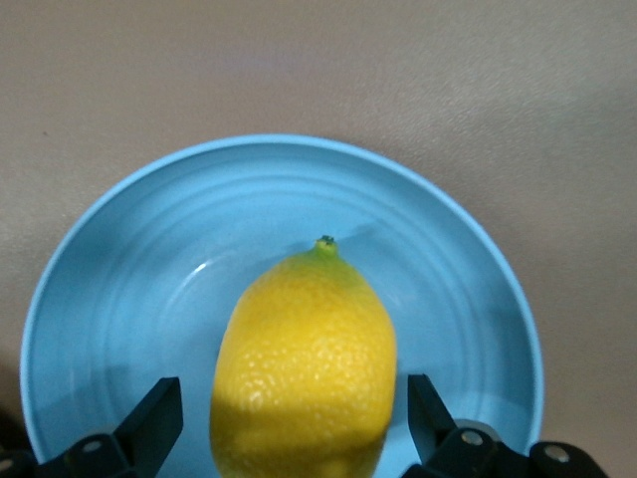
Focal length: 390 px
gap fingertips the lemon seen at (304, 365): 6 centimeters
